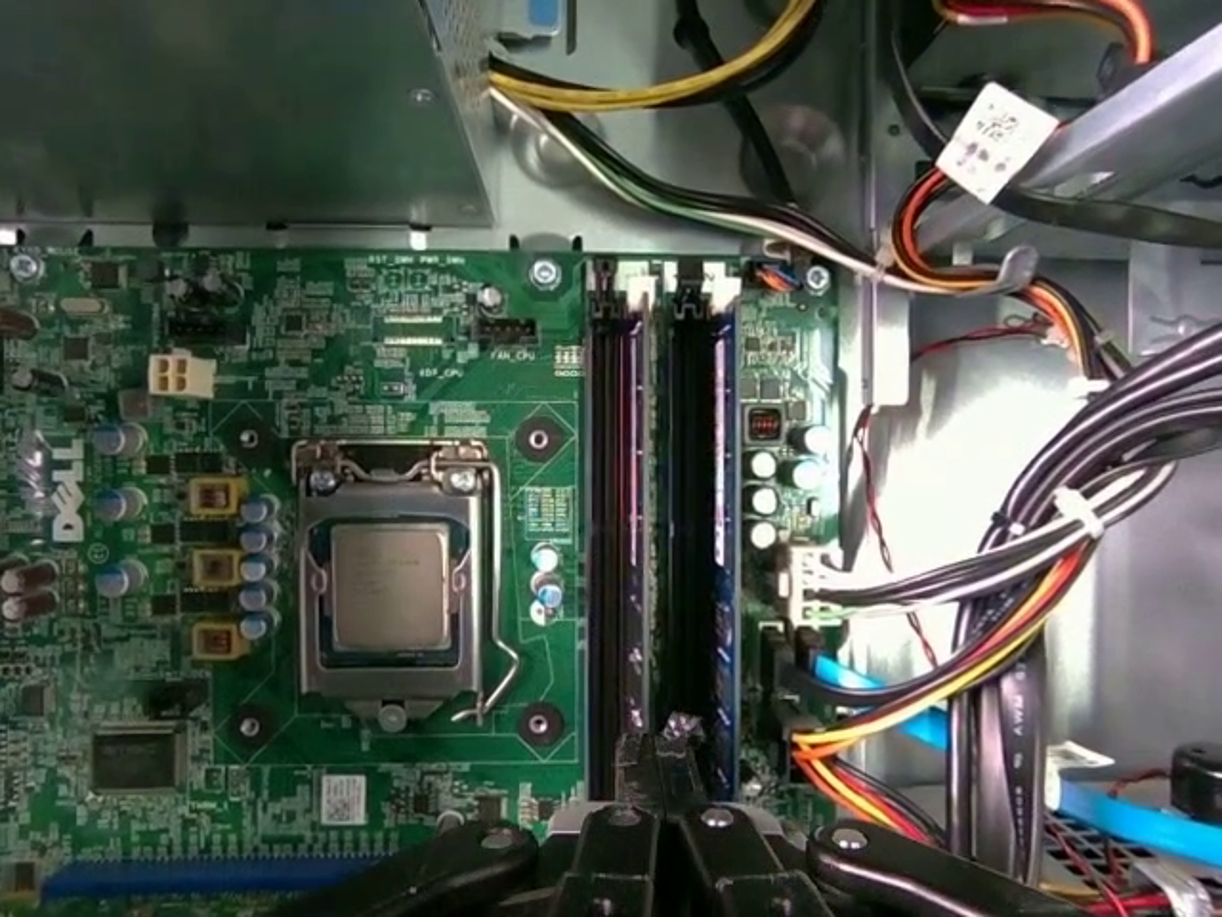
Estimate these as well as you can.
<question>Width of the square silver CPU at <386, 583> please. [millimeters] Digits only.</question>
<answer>30</answer>
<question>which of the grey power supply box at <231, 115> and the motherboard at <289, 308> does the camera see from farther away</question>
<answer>motherboard</answer>
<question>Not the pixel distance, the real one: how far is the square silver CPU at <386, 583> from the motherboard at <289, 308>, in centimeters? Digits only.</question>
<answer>7.6</answer>
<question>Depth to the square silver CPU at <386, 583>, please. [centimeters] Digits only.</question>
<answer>19.3</answer>
